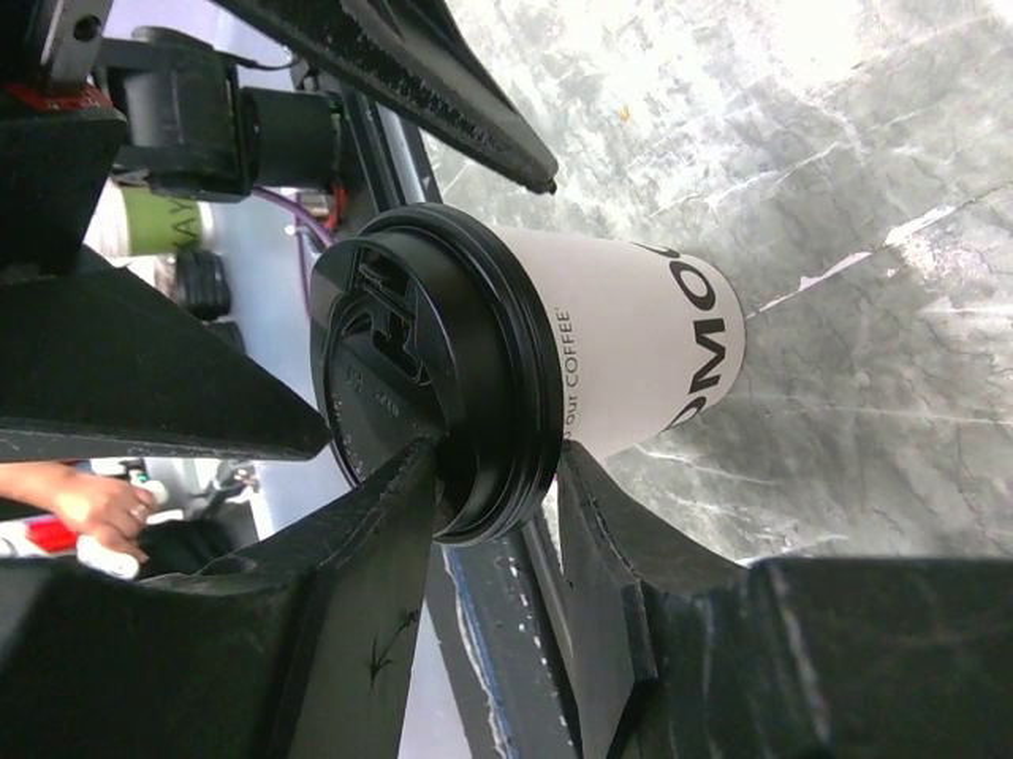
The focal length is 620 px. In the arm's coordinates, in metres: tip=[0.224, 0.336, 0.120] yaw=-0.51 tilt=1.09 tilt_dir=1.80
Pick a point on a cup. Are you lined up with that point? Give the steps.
Cup: pixel (633, 358)
Going straight down, the gripper lands at: (627, 425)
Offset right in the image: about 0.009 m
Offset up in the image: about 0.020 m
Image right, in the arm's axes = (cos(yaw), sin(yaw)) = (cos(-0.51), sin(-0.51)) = (0.873, -0.488)
Image up, in the arm's axes = (-sin(yaw), cos(yaw)) = (0.488, 0.873)
Move = offset right * image right + offset up * image up = 0.009 * (0.873, -0.488) + 0.020 * (0.488, 0.873) = (0.018, 0.013) m
Goal = tip + move = (0.224, 0.336) + (0.018, 0.013) = (0.242, 0.349) m
Length of the move = sqrt(0.018^2 + 0.013^2) = 0.022 m
Lined up (within 0.02 m)? 0.022 >= 0.02, so no
